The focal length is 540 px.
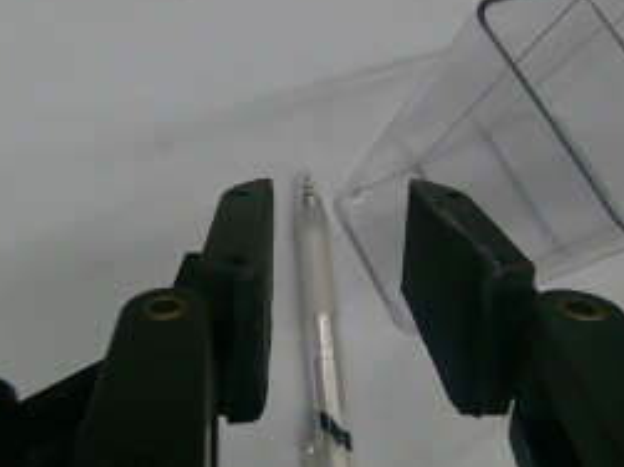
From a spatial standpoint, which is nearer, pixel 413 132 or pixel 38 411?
pixel 38 411

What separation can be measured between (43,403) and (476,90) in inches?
4.33

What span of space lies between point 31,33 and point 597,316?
20.8 centimetres

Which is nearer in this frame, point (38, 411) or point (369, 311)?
point (38, 411)

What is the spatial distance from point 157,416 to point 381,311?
0.146m

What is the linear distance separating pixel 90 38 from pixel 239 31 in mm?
59

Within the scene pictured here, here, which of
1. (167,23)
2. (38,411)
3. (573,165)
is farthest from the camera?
(167,23)

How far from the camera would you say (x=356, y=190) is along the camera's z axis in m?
0.203

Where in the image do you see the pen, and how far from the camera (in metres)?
(324, 334), 0.177 metres

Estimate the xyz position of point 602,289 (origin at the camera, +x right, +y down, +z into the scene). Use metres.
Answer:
(0.122, 0.023, 0.228)

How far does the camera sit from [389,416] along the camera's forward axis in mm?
182

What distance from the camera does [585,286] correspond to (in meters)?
0.226

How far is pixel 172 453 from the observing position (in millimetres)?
51

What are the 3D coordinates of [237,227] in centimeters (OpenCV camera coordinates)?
(-1.2, -0.1, 8.8)

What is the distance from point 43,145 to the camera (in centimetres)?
18.3

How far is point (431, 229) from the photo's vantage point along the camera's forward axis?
0.315 feet

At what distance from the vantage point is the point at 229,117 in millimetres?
207

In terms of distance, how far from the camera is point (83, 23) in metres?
0.204

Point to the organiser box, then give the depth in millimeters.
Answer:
(600, 110), 215 millimeters
